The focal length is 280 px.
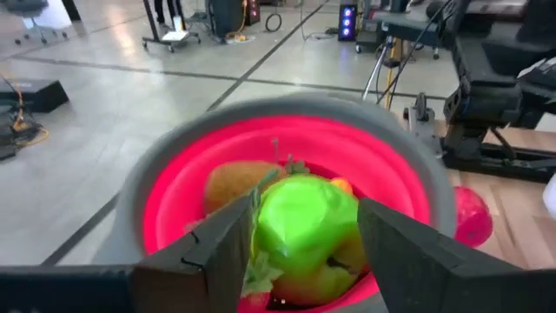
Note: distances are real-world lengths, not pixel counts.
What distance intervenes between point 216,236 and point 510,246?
0.450 metres

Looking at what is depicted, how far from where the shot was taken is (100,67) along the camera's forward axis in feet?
10.843

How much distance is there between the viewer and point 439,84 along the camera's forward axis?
276.7 centimetres

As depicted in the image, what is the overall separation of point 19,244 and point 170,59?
2.636m

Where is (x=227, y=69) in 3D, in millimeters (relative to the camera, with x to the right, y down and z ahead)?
(-603, -1017, 3178)

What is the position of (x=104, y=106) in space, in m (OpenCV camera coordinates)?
(-1.609, -0.481, 2.552)

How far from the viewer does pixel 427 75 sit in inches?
115.98

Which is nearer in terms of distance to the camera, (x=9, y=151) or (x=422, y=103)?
(x=422, y=103)

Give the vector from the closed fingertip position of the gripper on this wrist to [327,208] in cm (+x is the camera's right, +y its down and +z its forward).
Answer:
(1.5, 0.8, 4.5)

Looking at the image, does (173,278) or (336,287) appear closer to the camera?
(173,278)

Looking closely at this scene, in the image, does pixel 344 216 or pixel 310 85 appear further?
pixel 310 85

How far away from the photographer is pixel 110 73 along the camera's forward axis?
3155mm

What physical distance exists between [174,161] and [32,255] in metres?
1.685

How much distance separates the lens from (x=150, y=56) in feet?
11.693

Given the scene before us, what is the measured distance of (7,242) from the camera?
1.433 m

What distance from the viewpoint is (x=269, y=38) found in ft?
13.057

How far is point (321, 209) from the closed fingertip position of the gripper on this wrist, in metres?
0.047

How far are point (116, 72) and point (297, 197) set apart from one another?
368.6 centimetres

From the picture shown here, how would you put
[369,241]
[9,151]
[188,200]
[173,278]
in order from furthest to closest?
1. [9,151]
2. [188,200]
3. [369,241]
4. [173,278]

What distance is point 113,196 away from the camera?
5.479 feet

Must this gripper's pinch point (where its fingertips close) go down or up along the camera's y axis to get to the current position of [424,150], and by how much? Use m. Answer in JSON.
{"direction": "up", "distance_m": 0.025}

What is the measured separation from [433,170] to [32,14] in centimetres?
560.8

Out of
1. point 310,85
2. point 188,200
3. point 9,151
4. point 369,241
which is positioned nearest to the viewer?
point 369,241

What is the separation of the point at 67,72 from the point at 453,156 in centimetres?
399.8

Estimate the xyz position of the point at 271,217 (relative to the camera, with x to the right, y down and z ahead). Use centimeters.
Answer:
(-0.5, 3.3, 15.7)

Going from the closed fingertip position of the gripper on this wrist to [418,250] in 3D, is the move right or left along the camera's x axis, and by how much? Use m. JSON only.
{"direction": "right", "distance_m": 0.023}

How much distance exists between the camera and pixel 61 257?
135.4 centimetres
